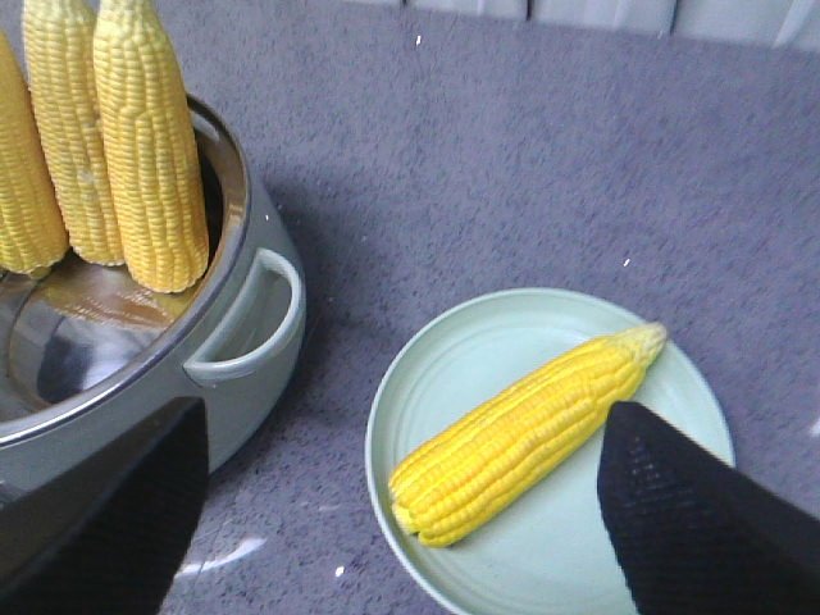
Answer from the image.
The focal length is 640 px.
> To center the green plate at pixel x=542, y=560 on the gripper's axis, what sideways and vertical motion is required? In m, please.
The alignment correction needed for the green plate at pixel x=542, y=560 in the end effector's frame is 0.070 m right and 0.183 m down.
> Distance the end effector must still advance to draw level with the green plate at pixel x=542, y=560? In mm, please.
Estimated 161 mm.
